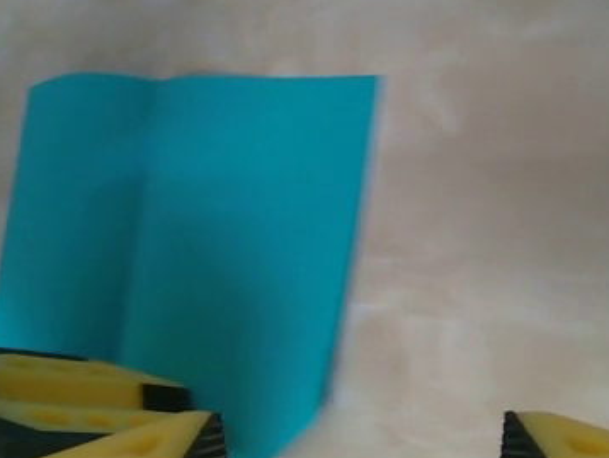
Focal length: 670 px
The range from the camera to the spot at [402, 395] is 17.5 cm.
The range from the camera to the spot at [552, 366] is 15.1 cm.
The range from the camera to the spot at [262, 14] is 22.0 cm.
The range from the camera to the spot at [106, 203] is 25.3 cm.
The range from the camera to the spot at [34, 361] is 21.2 cm.
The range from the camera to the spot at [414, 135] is 18.0 cm.
